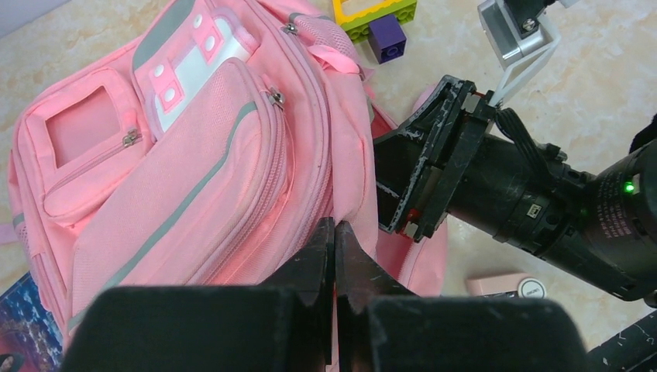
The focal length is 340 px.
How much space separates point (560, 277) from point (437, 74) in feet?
0.849

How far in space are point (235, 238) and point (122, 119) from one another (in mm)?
236

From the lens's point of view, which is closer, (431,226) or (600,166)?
(431,226)

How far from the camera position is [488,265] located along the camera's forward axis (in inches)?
13.73

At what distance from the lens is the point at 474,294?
331 mm

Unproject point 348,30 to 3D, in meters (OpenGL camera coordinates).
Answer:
(0.017, 0.188, -0.404)

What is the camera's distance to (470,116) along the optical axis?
17.8 cm

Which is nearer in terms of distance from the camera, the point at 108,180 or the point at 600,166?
the point at 108,180

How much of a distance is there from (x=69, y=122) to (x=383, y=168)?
0.333m

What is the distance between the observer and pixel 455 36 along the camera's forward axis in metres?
0.410

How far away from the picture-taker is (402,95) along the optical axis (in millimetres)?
399

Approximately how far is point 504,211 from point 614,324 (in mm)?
260

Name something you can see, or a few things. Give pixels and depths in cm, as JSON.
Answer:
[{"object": "purple brick", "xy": [386, 40], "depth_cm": 38.2}]

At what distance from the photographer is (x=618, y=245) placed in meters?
0.140

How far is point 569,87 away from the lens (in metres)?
0.384

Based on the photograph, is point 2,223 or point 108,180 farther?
point 2,223

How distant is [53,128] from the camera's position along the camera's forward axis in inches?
13.34

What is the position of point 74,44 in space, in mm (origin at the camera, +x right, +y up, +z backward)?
(-356, 194, -454)
